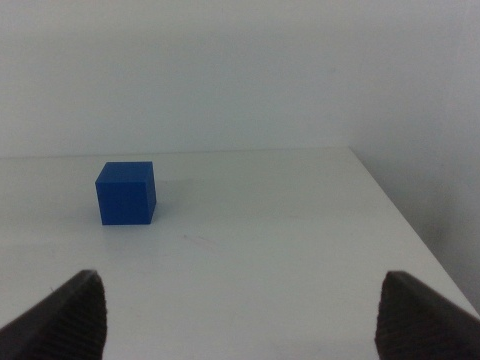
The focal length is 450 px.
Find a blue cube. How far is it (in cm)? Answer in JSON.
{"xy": [125, 184], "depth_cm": 45.4}
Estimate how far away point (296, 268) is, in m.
0.396
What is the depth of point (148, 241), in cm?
44.8
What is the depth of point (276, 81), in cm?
61.4
